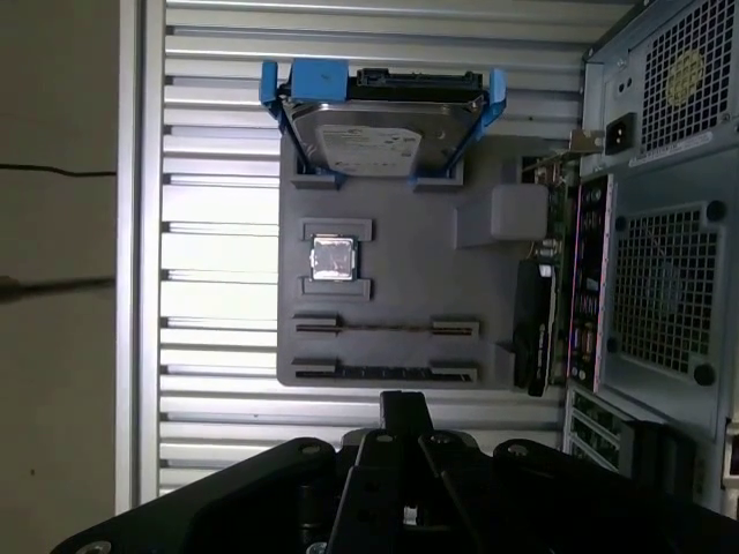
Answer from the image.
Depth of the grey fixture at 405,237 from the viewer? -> About 36.6cm.
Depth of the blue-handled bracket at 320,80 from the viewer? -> About 21.2cm.
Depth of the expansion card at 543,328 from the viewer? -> About 29.9cm.
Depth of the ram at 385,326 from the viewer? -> About 36.8cm.
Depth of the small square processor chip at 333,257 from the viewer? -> About 35.5cm.
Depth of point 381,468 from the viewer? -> About 9.8cm.
